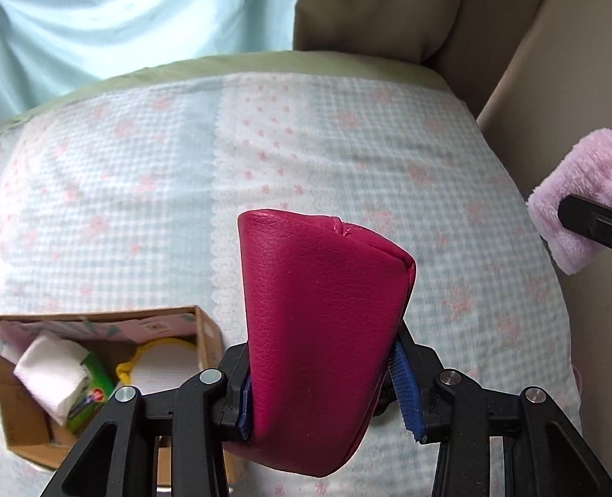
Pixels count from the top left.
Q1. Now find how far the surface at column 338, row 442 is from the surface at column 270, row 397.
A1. 0.031 meters

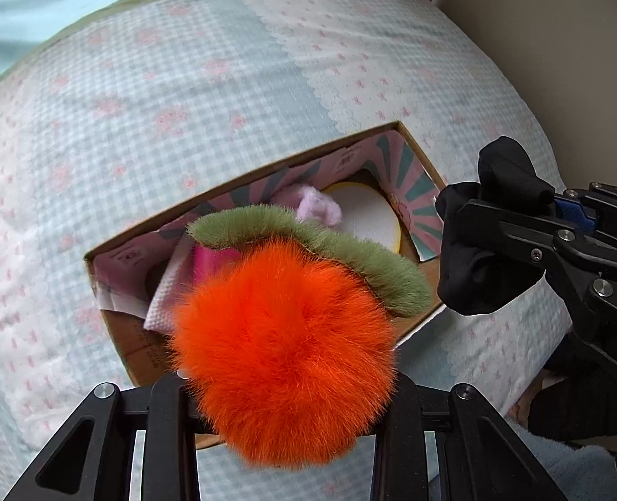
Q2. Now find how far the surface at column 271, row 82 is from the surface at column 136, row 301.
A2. 0.326 meters

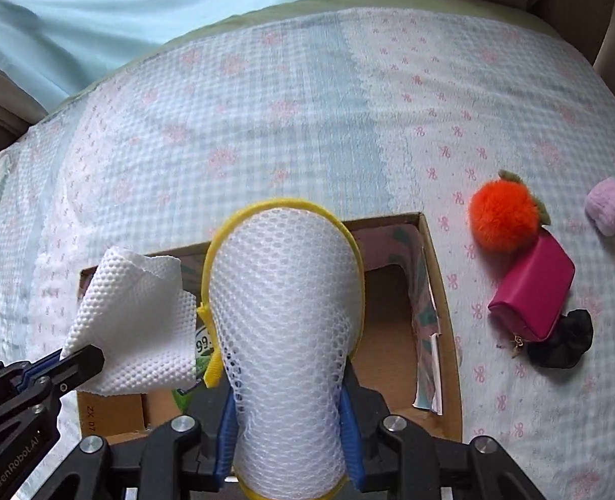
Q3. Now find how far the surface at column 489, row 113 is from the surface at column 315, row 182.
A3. 0.260 meters

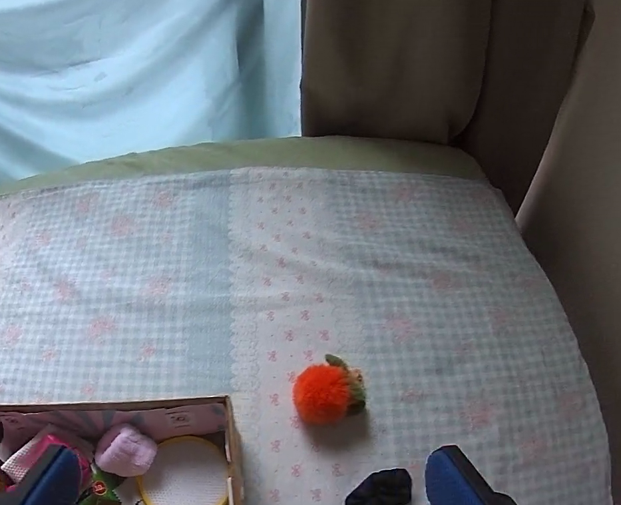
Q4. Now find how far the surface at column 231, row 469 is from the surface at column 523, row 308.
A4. 0.506 meters

